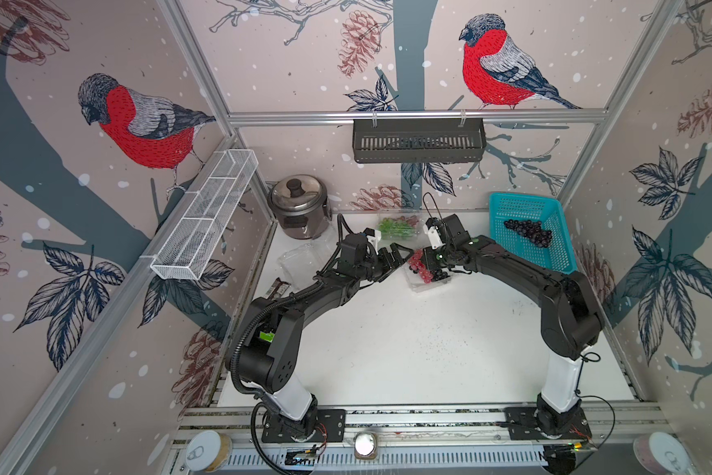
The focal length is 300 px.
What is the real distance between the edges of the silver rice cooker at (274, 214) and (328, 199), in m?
0.189
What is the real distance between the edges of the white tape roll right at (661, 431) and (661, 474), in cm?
8.5
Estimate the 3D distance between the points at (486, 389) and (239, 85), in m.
1.132
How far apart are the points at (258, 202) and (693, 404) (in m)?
1.427
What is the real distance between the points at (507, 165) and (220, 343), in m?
1.163
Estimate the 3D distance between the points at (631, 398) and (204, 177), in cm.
130.5
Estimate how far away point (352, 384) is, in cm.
83.7
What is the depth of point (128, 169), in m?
0.633
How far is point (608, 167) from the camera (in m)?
0.980
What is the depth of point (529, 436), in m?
0.728
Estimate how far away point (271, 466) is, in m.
0.691
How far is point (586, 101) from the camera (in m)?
0.927
